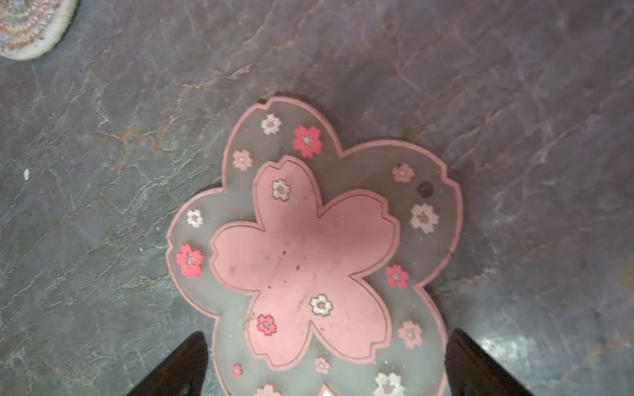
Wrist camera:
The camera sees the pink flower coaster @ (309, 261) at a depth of 5.2in.
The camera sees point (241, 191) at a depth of 5.6in.
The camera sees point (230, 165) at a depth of 5.7in.
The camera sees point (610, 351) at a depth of 4.0in.
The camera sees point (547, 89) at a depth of 4.1in.
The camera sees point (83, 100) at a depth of 6.9in.
